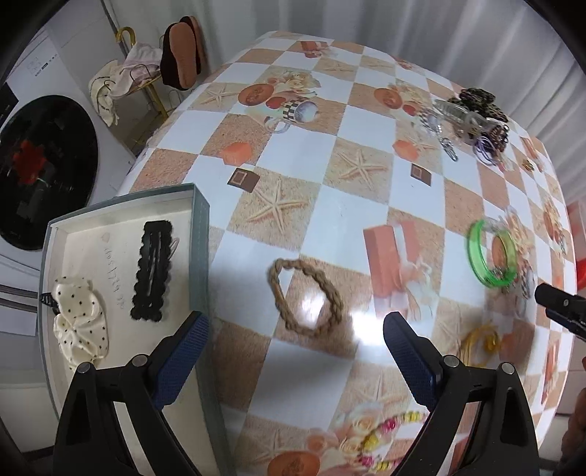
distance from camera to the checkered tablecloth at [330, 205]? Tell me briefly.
I'd estimate 0.188 m.

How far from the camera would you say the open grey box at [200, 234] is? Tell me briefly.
Approximately 0.156 m.

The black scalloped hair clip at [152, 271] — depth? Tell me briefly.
Maybe 0.149 m.

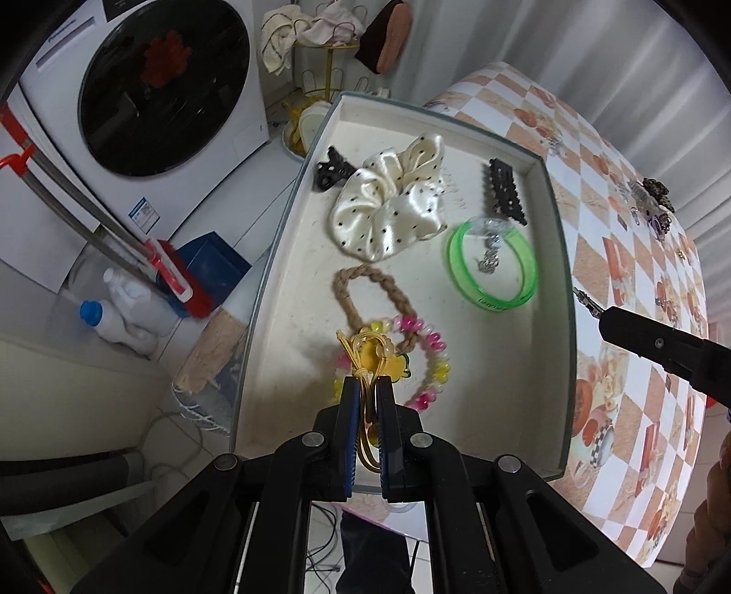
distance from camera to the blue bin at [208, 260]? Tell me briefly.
I'd estimate 0.742 m.

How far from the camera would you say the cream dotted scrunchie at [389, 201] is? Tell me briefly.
Approximately 0.165 m.

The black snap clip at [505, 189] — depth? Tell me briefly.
Maybe 0.218 m.

